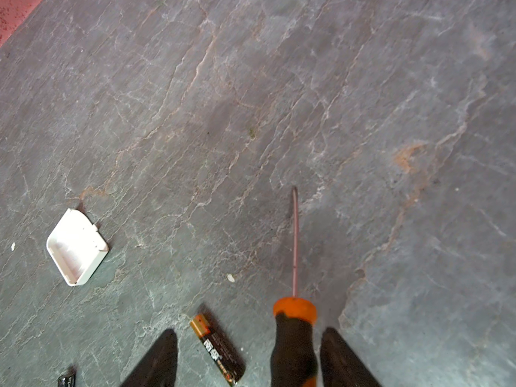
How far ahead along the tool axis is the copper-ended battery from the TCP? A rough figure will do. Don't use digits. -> four centimetres
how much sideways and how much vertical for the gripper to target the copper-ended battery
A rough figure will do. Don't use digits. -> left by two centimetres / down by six centimetres
